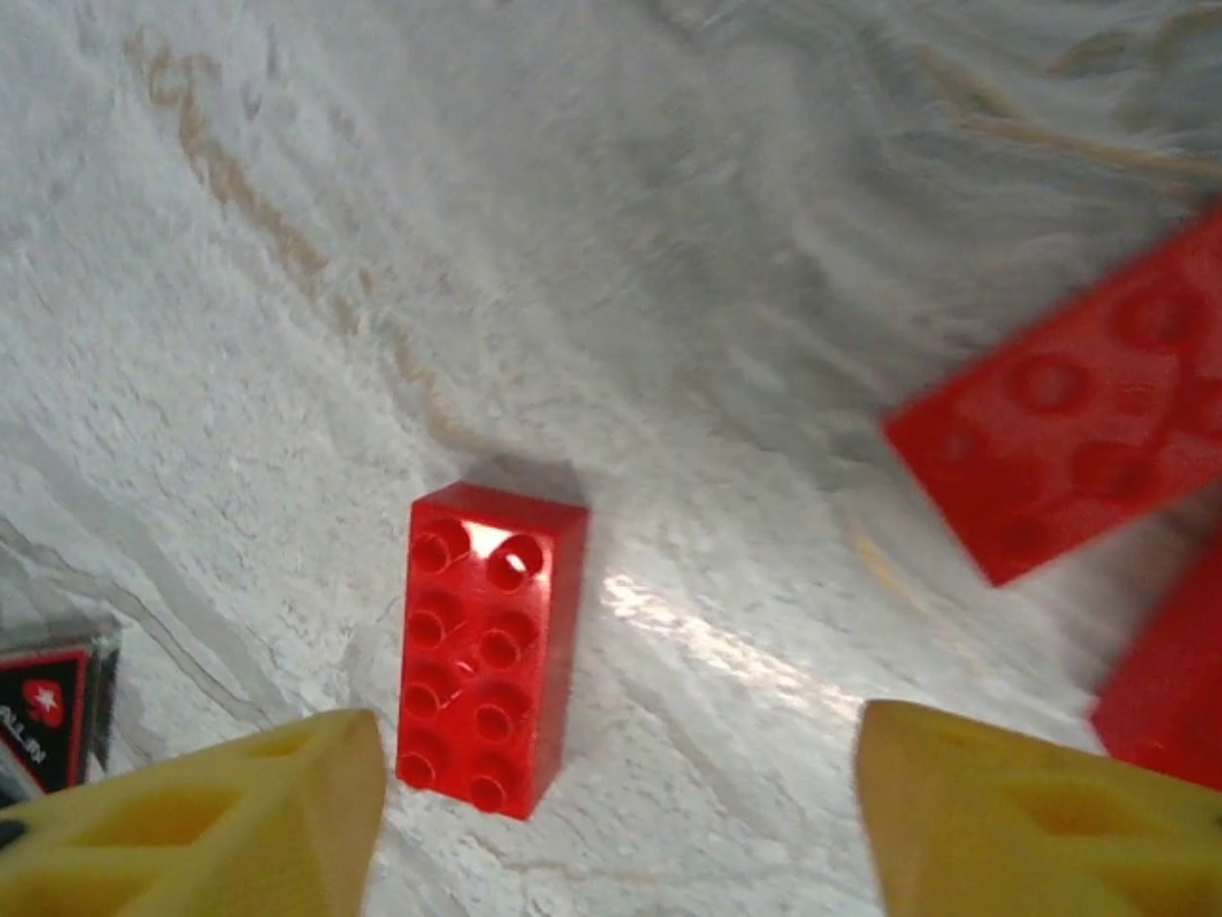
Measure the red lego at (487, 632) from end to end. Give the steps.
Real size: about 6.4 cm
Edge pixels: (470, 802), (502, 492)
Size in the image = sqrt((502 - 470)^2 + (802 - 492)^2) = 312 px
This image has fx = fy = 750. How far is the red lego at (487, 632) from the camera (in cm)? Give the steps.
Depth = focal length * real size / size in the image = 750 * 6.4 / 312 = 15.4 cm
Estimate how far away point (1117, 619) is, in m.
0.13
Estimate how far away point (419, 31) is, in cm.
14.9
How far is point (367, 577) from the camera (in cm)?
17.7
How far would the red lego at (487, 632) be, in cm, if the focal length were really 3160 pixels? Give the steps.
Depth = focal length * real size / size in the image = 3160 * 6.4 / 312 = 64.8 cm
